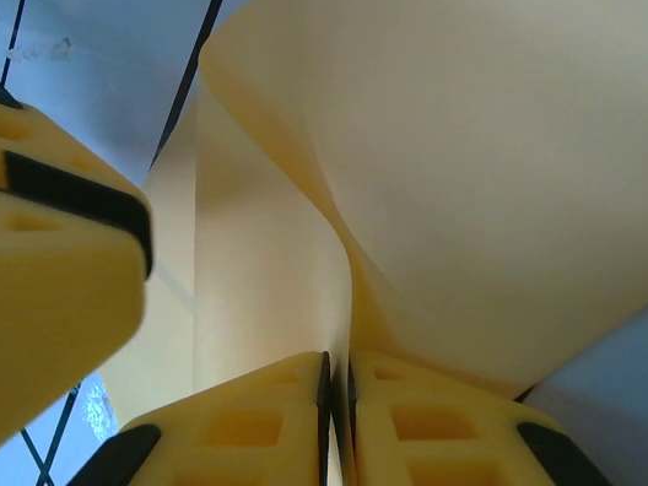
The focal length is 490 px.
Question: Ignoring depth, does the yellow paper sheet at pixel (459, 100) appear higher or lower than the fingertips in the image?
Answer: higher

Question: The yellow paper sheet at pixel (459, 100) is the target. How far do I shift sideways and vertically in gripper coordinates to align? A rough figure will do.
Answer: 2cm to the right and 5cm up

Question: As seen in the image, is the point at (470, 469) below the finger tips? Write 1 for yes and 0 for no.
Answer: 1

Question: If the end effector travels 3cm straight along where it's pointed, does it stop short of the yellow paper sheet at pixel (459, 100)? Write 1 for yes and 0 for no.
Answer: 0

